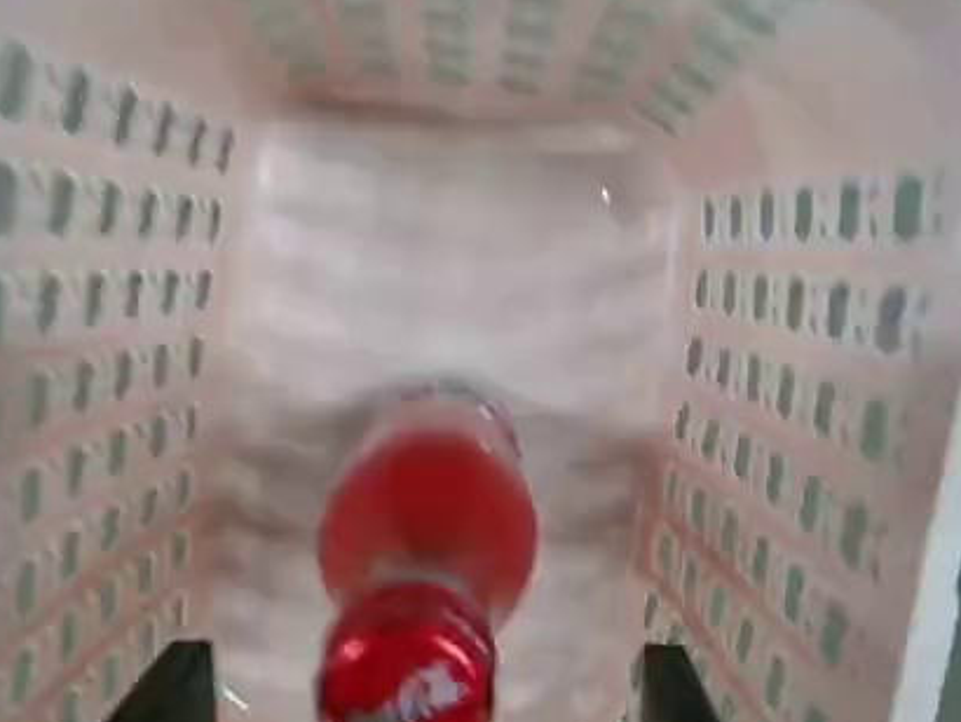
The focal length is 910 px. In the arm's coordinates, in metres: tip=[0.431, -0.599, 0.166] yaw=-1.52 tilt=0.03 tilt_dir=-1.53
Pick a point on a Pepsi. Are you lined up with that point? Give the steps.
Pepsi: at (432, 516)
Spot straight below the gripper: (431, 671)
Error right in the picture ≈ -0.001 m
Error up in the picture ≈ 0.017 m
Picture right, in the arm's axes = (cos(yaw), sin(yaw)) = (cos(-1.52), sin(-1.52)) = (0.051, -0.999)
Picture up, in the arm's axes = (-sin(yaw), cos(yaw)) = (0.999, 0.051)
Move = error right × picture right + error up × picture up = -0.001 × (0.051, -0.999) + 0.017 × (0.999, 0.051) = (0.017, 0.002) m
New position = tip + move = (0.431, -0.599) + (0.017, 0.002) = (0.448, -0.597) m
Distance to move = √(0.017² + 0.002²) = 0.017 m
Lined up (within 0.02 m)? 0.017 < 0.02, so yes
